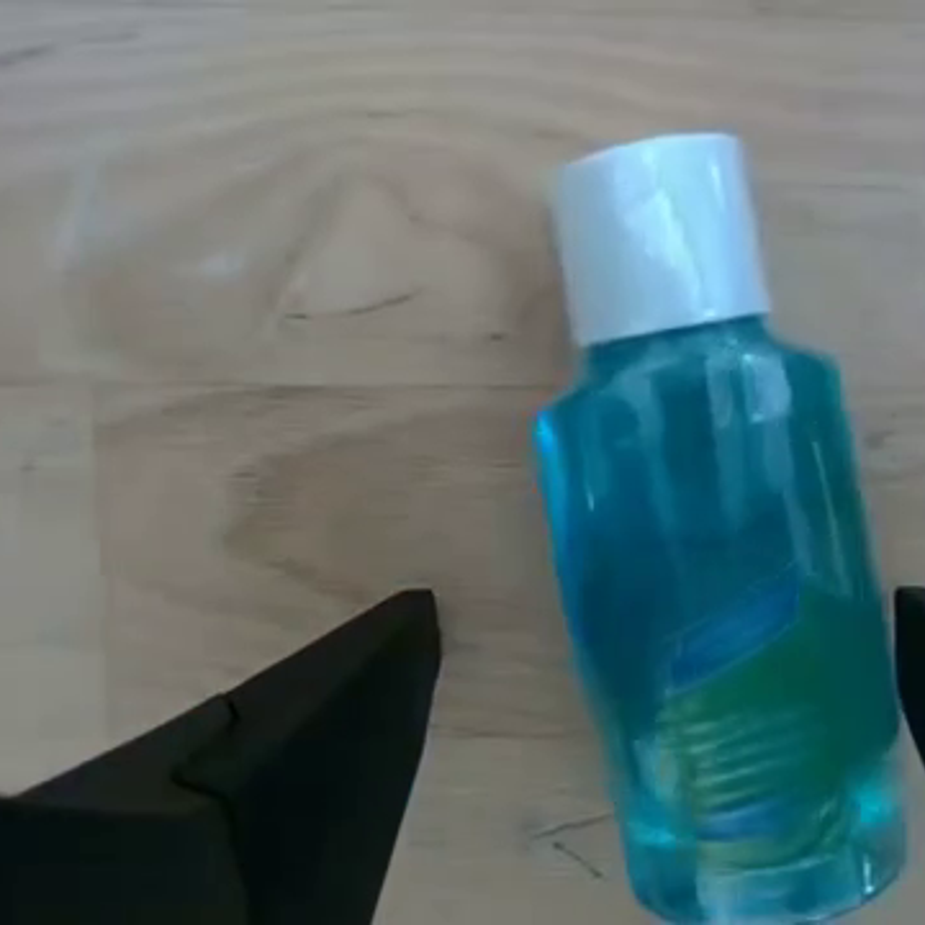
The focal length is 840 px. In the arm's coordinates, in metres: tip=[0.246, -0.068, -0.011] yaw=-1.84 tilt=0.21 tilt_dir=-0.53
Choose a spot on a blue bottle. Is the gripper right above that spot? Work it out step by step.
Blue bottle: at (723, 617)
Spot straight below the gripper: (656, 616)
Error right in the image ≈ 0.005 m
Error up in the image ≈ 0.005 m
Image right, in the arm's axes = (cos(yaw), sin(yaw)) = (cos(-1.84), sin(-1.84)) = (-0.266, -0.964)
Image up, in the arm's axes = (-sin(yaw), cos(yaw)) = (0.964, -0.266)
Move = error right × image right + error up × image up = 0.005 × (-0.266, -0.964) + 0.005 × (0.964, -0.266) = (0.003, -0.006) m
Target = tip + move = (0.246, -0.068) + (0.003, -0.006) = (0.249, -0.074) m
Distance to move = √(0.003² + (-0.006)²) = 0.007 m
Lined up (within 0.02 m)? 0.007 < 0.02, so yes
